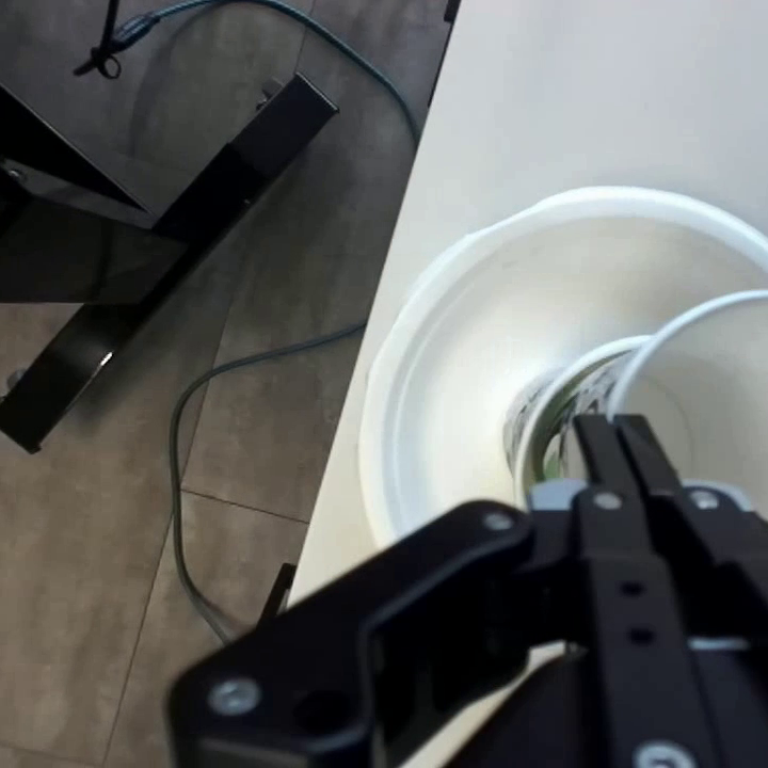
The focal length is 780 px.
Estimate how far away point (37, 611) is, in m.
1.197
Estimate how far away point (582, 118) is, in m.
0.344
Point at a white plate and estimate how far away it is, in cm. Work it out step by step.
Location: (591, 268)
Opposite edges: (359, 463), (713, 207)
Size in the image = sqrt((713 - 359)**2 + (463 - 207)**2) = 437 px
True size ~ 18.9 cm
Depth = focal length * true size / size in the image = 780 * 18.9 / 437 = 33.7 cm
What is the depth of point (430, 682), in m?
0.113
